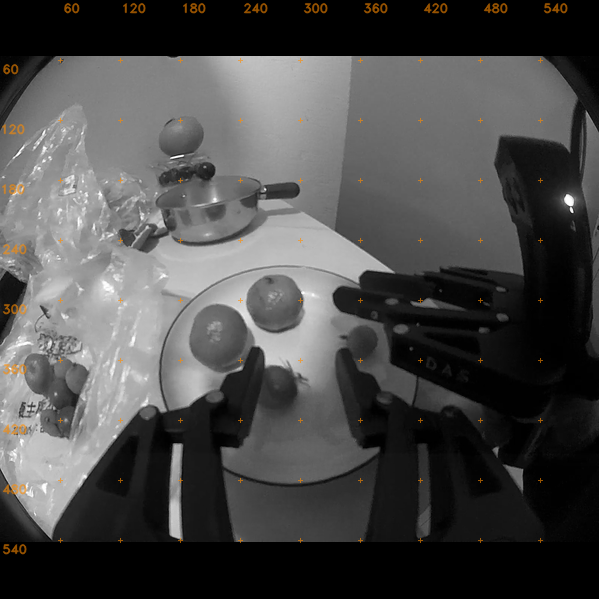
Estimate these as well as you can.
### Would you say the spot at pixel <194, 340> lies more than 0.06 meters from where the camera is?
Yes.

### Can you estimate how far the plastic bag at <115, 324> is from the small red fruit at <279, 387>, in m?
0.130 meters.

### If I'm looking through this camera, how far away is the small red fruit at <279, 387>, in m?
0.126 meters.

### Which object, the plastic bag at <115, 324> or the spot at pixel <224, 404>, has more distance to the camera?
The plastic bag at <115, 324>.

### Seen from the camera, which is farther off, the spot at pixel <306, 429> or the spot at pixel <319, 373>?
The spot at pixel <319, 373>.

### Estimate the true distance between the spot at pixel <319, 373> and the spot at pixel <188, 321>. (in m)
0.105 meters.

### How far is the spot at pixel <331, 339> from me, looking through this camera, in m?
0.182 meters.

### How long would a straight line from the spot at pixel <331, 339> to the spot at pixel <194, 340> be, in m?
0.105 meters.

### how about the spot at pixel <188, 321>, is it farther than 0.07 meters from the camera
Yes.

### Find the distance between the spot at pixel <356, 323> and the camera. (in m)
0.190 meters.

